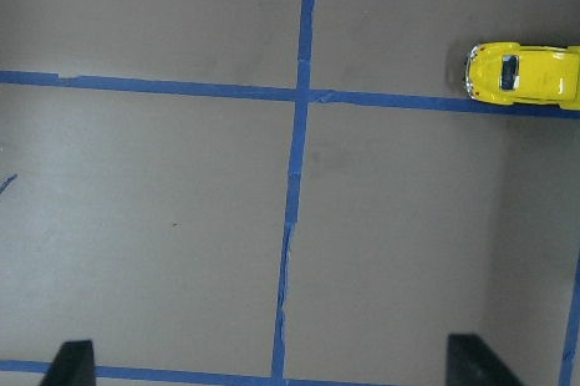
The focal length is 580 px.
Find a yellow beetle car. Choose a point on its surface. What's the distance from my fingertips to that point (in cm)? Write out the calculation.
Where the fingertips would meet: at (268, 353), depth ~ 16.0 cm
Yellow beetle car: at (508, 72), depth ~ 41.7 cm
Ahead = object depth - fingertip depth = 41.7 - 16.0 = 25.7 cm
Right of the fingertips ~ 19.2 cm
Down from the fingertips ~ -10.6 cm
Total distance = sqrt(ahead**2 + right**2 + down**2) = sqrt(25.7**2 + 19.2**2 + (-10.6)**2) = 33.8 cm
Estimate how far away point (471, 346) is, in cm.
13.5
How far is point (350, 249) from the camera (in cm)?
46.5
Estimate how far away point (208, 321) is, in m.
0.474
